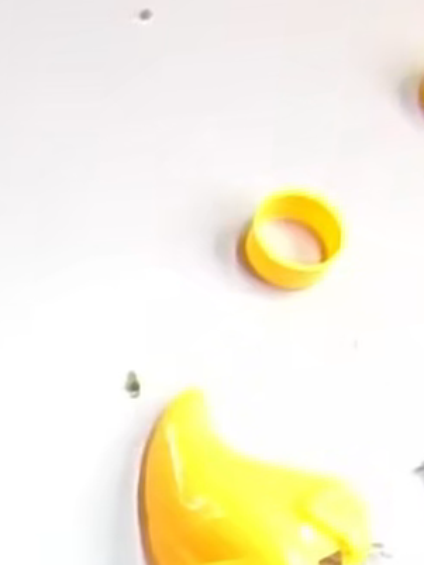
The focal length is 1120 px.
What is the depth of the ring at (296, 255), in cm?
30.6
